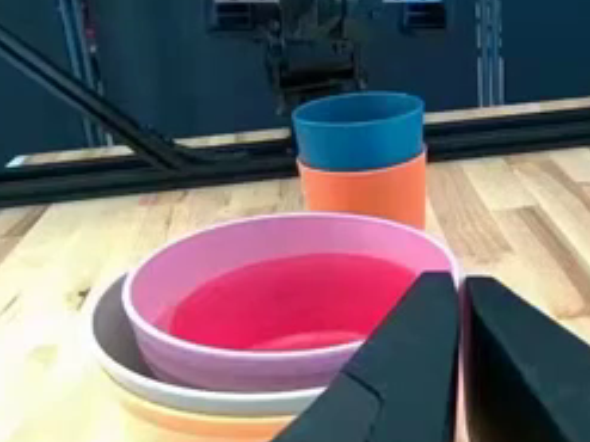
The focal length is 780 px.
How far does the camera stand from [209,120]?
1.372 m

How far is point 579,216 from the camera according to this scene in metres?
0.593

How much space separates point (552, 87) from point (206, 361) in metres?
1.126

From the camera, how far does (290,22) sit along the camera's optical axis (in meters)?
0.553

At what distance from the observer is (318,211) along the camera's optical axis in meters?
0.464

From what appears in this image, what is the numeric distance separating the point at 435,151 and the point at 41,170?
1.334 feet

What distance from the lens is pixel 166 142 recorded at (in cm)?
79.8

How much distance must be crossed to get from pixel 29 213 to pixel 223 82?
25.26 inches

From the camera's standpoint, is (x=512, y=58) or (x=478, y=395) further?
(x=512, y=58)

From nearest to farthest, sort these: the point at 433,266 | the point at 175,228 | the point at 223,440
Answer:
the point at 223,440 → the point at 433,266 → the point at 175,228

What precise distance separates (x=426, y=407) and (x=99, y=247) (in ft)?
2.022

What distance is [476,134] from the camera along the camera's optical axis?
2.596 ft

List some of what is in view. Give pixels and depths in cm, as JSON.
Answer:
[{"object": "pink bowl", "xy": [280, 290], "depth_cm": 41.9}, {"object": "whitish bowl", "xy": [139, 359], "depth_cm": 32.5}]

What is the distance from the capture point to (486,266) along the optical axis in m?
0.534

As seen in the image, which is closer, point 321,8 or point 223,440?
point 223,440

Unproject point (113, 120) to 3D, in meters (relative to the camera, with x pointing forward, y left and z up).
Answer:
(0.777, 0.174, 0.099)

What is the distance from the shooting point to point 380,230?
404 mm

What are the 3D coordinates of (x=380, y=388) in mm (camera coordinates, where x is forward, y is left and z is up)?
(71, -8, -15)
